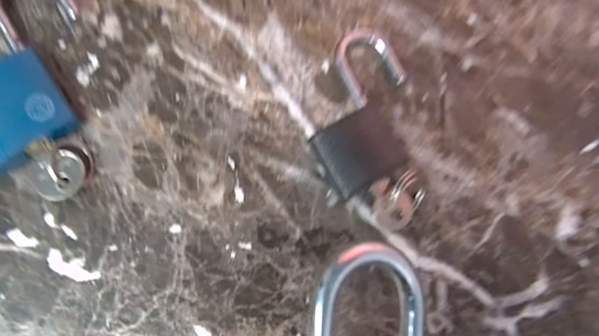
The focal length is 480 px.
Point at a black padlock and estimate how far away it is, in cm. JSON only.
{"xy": [358, 148], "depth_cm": 18.8}
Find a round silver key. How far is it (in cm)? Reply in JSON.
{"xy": [62, 168], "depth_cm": 18.4}
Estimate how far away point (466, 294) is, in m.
0.20
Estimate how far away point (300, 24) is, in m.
0.21
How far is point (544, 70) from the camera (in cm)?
21.2
